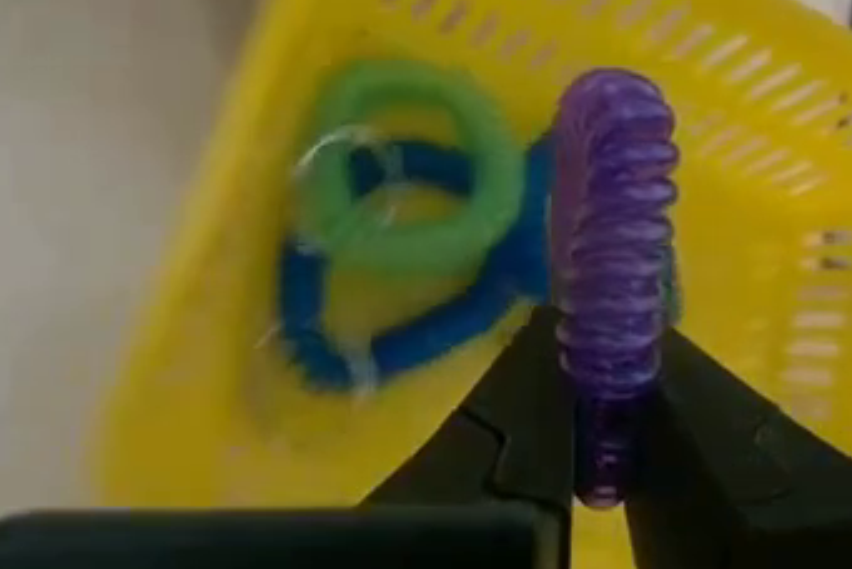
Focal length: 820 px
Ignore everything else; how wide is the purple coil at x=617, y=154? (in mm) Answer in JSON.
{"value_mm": 11}
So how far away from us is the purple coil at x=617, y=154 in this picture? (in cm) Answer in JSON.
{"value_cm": 7.6}
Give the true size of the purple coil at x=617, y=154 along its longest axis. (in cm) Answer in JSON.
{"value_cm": 4.6}
